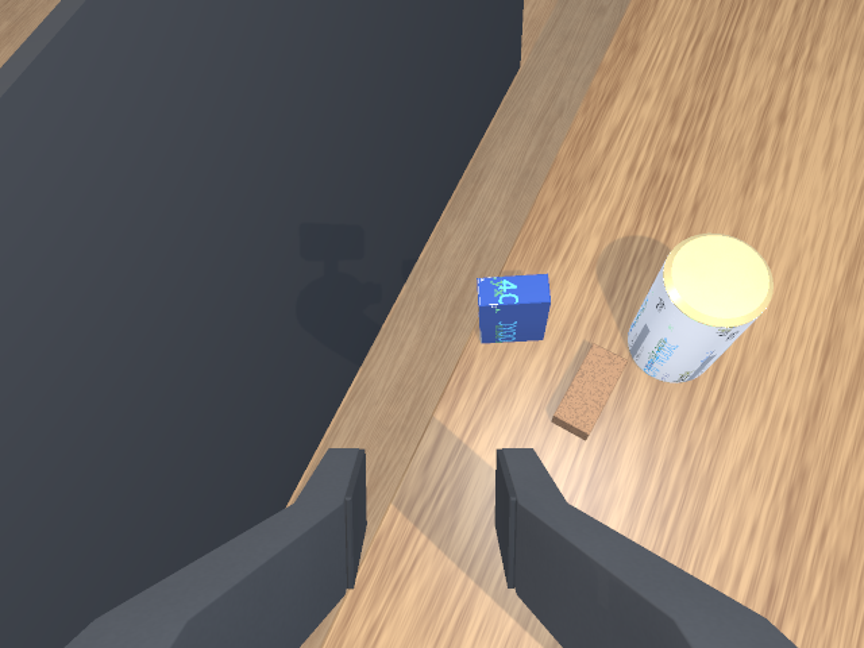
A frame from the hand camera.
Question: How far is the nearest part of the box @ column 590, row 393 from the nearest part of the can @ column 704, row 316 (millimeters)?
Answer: 10

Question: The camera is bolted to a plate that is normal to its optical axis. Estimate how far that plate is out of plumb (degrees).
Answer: 67

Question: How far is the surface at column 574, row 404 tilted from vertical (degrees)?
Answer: 90

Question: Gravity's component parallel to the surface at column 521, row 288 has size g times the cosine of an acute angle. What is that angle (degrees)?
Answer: 90

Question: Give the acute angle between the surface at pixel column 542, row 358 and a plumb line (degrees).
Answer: 90

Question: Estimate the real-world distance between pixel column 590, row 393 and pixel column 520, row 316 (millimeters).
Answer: 79

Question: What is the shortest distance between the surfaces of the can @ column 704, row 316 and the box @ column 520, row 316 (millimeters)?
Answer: 67

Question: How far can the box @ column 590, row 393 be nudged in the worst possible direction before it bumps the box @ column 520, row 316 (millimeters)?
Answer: 37

